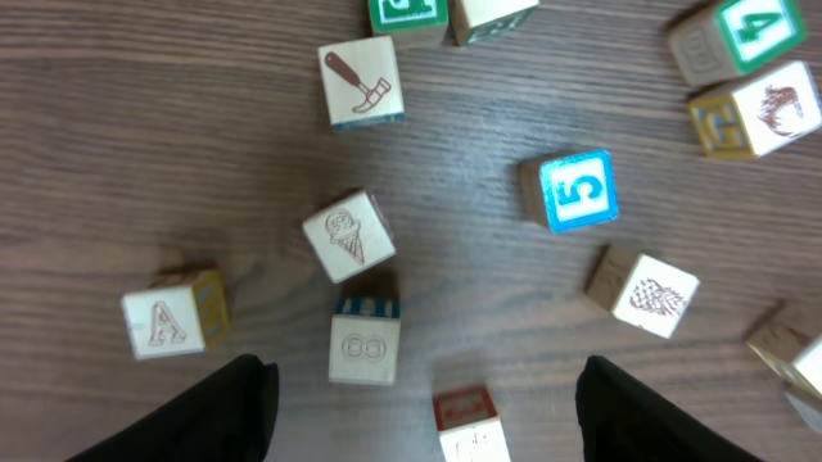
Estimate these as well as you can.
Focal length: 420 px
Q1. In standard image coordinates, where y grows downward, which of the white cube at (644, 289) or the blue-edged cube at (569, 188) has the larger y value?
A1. The white cube

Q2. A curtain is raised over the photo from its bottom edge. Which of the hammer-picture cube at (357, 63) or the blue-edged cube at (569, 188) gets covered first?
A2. The blue-edged cube

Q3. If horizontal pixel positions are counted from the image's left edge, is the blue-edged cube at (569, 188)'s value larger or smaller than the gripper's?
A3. Larger

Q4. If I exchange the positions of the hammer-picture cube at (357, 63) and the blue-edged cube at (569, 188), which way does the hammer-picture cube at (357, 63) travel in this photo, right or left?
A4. Right

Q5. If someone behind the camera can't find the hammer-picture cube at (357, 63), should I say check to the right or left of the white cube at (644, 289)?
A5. Left

